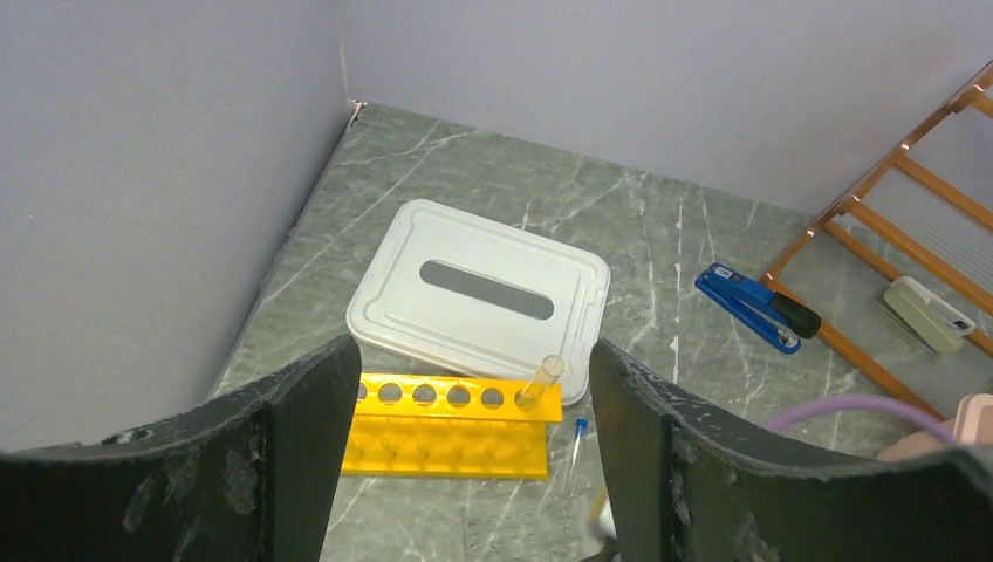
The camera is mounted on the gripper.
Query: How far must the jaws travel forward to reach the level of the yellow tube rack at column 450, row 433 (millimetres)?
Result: That'd be 132 millimetres.
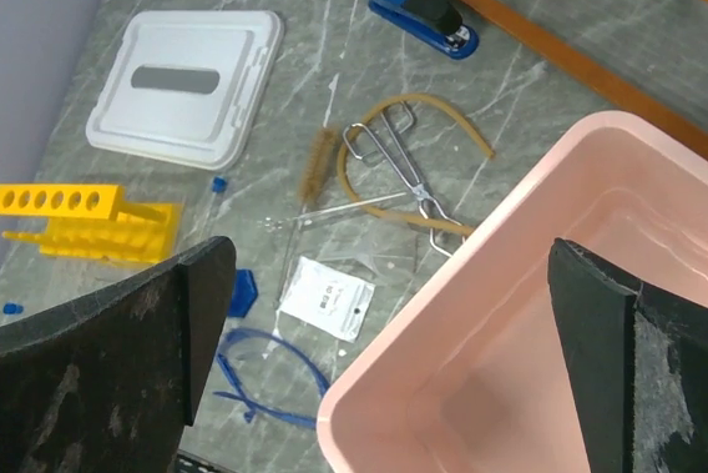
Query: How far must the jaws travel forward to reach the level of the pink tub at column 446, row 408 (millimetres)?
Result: That'd be 65 millimetres.
